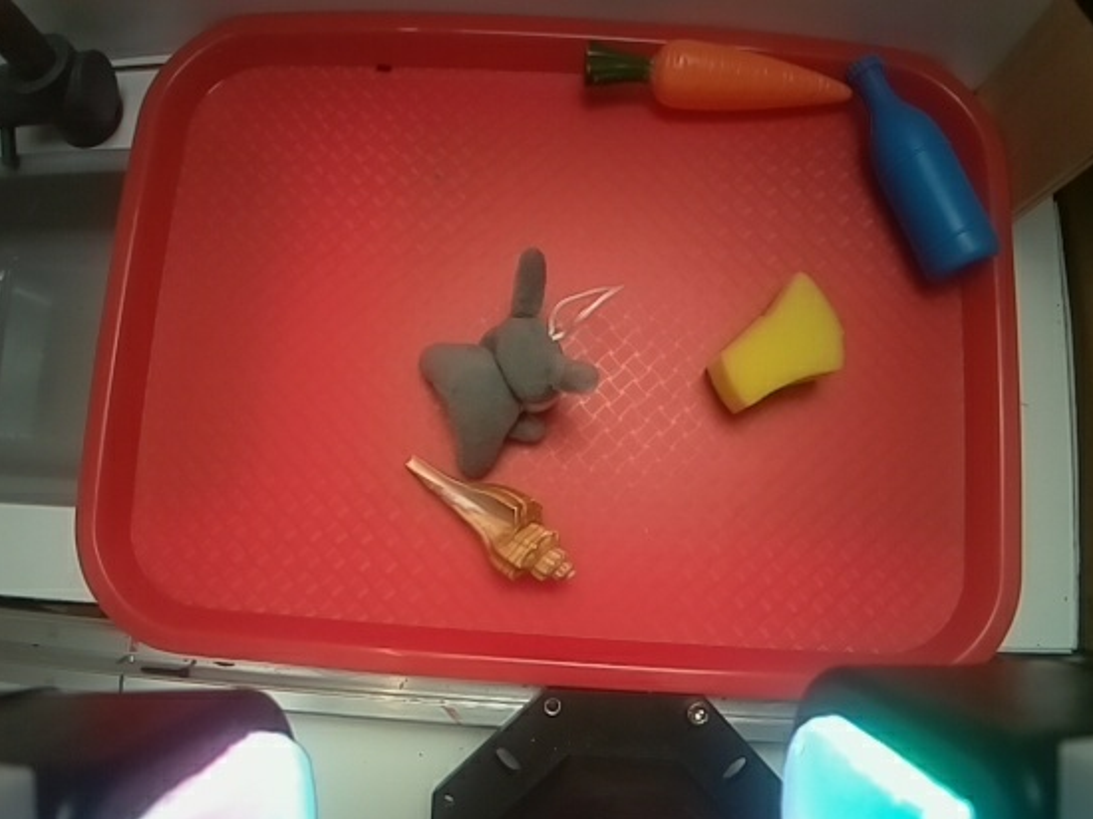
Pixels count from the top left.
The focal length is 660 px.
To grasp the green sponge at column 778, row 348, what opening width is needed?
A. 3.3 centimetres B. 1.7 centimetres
A
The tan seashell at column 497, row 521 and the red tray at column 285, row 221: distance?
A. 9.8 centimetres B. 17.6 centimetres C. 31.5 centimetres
B
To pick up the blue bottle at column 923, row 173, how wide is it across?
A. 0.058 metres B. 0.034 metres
B
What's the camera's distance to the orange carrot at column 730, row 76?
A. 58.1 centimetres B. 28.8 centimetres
B
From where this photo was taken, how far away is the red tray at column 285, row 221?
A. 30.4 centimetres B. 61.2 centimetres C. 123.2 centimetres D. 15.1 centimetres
A
